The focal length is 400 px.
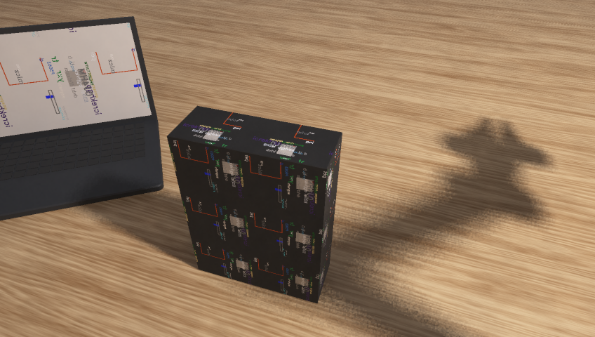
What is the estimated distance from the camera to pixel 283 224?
1.389ft

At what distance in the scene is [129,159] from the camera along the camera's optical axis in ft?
2.276

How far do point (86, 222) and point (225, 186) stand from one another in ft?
1.007

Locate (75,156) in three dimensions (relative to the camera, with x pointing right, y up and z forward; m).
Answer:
(-0.385, 0.020, 0.697)

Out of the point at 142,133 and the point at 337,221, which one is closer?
the point at 337,221

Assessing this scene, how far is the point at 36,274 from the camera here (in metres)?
0.525

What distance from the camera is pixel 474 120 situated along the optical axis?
82.5cm

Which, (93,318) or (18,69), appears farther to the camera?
(18,69)

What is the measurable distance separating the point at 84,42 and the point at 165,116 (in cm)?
19.6

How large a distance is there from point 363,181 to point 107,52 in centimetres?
50.6

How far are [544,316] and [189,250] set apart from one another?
459 mm

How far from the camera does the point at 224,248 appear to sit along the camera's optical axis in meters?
0.484

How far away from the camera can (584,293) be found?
20.15 inches

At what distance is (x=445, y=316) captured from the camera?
0.484 metres

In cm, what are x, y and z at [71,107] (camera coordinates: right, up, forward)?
(-41.6, 11.3, 73.9)

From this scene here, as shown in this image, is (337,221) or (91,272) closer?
(91,272)

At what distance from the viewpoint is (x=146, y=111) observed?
2.571 ft
